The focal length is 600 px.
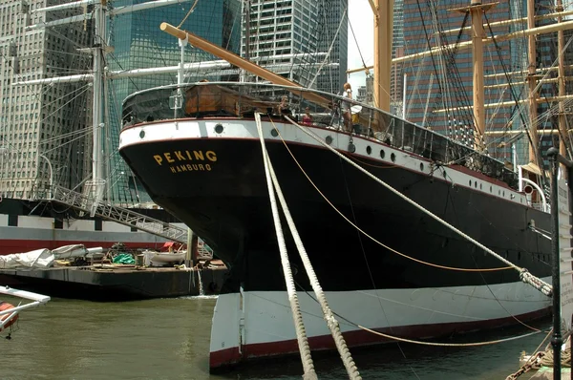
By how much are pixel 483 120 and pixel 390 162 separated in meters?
14.9

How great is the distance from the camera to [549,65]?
151 ft

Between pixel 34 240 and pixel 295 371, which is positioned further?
pixel 34 240

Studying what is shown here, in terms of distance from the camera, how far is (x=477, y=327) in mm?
14445

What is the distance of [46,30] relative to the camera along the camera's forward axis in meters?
47.5

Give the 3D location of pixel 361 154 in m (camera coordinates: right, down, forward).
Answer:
(1.36, -0.65, 10.98)

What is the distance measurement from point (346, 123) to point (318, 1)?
21.8 meters

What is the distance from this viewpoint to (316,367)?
10.5 m

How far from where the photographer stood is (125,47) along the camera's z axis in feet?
192

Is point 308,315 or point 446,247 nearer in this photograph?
point 308,315

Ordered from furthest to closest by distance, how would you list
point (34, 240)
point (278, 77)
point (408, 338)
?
1. point (34, 240)
2. point (278, 77)
3. point (408, 338)

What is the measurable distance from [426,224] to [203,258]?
1537 cm

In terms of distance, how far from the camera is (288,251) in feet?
35.9

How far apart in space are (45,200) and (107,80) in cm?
1015

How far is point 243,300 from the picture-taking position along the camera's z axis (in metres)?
10.6

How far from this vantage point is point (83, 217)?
2792cm

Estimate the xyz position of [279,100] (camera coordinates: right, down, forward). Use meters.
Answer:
(-0.13, -1.59, 10.74)

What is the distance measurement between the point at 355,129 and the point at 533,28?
26298 mm

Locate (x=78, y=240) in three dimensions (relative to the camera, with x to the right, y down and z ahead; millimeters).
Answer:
(-9466, 2285, 27547)

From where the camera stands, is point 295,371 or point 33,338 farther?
point 33,338

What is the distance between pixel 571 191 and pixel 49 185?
79.7 ft

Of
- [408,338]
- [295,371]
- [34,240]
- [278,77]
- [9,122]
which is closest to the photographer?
[295,371]

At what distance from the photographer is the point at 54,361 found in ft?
36.2
